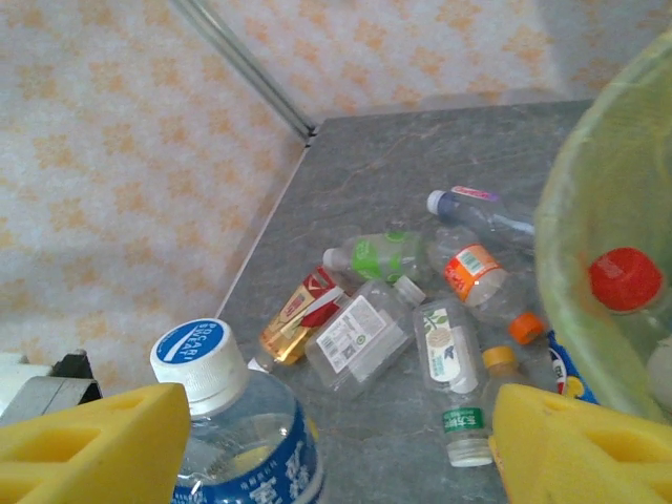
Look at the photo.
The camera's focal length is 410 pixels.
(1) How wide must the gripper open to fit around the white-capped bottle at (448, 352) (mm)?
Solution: roughly 55 mm
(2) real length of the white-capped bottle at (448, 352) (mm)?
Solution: roughly 162 mm
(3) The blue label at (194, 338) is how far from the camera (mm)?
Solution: roughly 156 mm
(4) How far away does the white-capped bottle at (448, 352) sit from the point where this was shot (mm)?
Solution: roughly 417 mm
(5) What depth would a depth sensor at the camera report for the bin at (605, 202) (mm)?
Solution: roughly 221 mm
